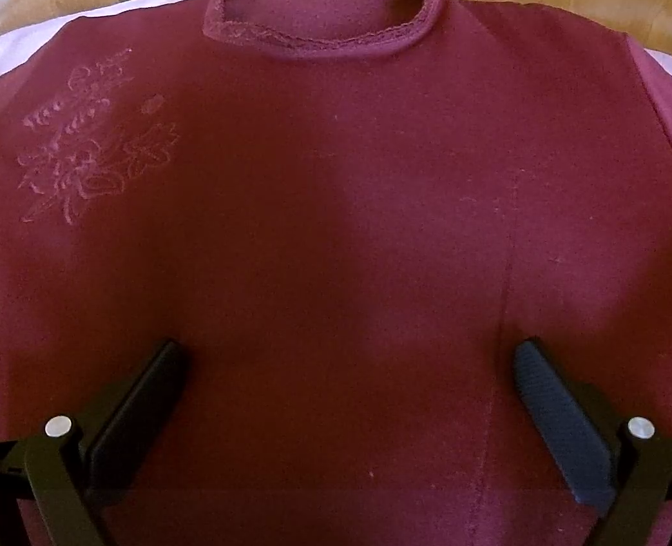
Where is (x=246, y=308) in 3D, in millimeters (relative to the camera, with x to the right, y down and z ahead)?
(-25, 10, 110)

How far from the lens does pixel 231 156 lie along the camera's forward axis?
14.1 cm

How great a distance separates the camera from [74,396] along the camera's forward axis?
9.4 cm

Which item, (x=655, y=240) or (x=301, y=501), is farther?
(x=655, y=240)

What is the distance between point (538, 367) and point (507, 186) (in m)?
0.067

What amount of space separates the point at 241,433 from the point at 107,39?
27.3cm

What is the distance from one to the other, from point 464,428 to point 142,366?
0.082 metres

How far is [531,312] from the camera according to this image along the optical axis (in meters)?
0.104

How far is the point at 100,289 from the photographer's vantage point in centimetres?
11.2

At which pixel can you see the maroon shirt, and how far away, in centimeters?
[348,223], 12.2 centimeters

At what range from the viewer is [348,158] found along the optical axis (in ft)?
0.450

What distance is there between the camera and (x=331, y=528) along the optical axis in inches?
3.11

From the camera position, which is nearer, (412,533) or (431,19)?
(412,533)

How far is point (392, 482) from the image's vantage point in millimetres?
85

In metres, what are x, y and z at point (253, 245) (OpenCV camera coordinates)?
(-0.025, -0.008, 0.120)

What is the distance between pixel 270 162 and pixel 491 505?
129 mm

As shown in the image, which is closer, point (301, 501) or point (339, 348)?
point (301, 501)

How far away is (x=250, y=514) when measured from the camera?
0.267 ft
